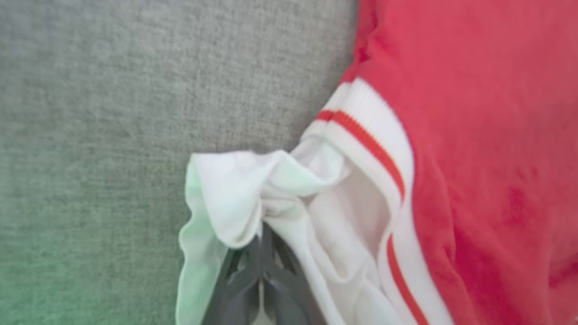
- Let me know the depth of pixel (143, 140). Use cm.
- Roughly 8.1cm.
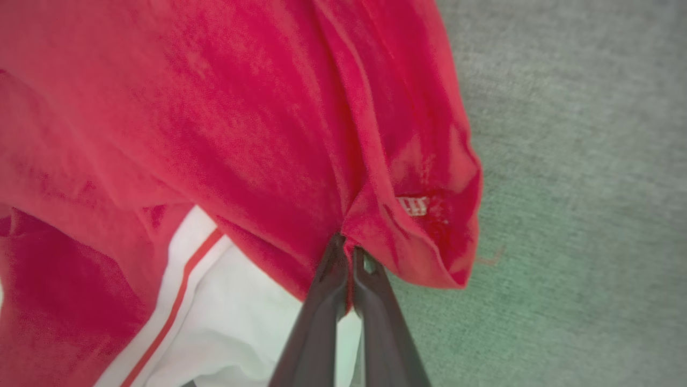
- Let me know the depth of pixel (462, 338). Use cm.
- Roughly 10.1cm.
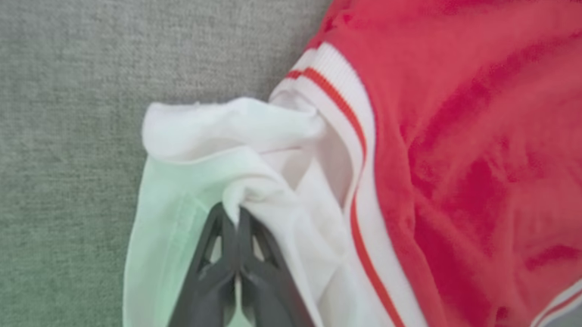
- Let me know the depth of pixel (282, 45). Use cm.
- Roughly 12.5cm.
